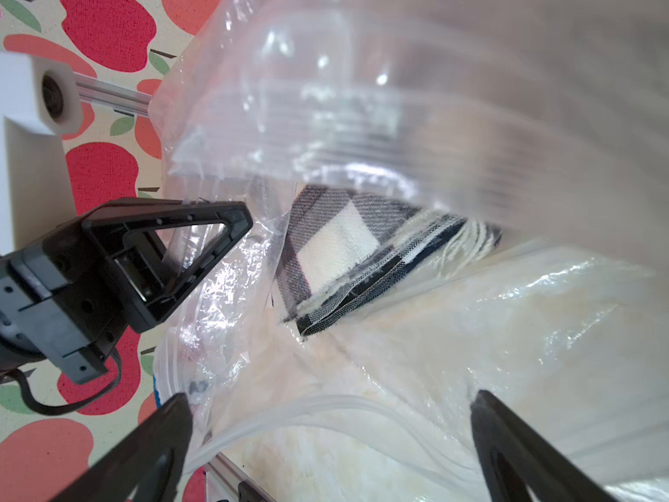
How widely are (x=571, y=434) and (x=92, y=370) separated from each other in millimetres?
262

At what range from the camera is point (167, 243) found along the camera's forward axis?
166 millimetres

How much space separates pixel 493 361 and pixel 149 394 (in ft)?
2.21

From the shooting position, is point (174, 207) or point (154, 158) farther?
point (154, 158)

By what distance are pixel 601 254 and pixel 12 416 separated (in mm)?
799

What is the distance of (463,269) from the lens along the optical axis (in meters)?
0.22

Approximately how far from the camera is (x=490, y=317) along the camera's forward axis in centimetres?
20.6

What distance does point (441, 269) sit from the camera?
0.23m

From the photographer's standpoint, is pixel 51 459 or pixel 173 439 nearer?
pixel 173 439

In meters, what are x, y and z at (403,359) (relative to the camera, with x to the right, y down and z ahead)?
(0.060, 0.089, 0.259)

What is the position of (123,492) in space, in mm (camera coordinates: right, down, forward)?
(-48, 51, 65)

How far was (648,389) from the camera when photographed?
0.503ft

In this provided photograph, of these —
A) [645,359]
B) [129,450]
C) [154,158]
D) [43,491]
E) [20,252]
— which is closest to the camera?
[129,450]

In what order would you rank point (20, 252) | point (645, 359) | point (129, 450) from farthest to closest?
point (645, 359) → point (20, 252) → point (129, 450)

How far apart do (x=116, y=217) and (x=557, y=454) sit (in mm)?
185

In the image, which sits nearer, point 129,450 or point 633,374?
point 129,450

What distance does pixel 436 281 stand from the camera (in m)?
0.23

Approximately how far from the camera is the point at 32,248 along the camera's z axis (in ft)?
0.39

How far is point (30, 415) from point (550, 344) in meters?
0.76

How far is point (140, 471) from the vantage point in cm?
7.1

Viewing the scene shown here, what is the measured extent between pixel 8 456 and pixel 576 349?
78.5 cm

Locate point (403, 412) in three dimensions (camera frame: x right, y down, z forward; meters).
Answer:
(0.060, 0.133, 0.259)

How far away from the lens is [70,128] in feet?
0.50
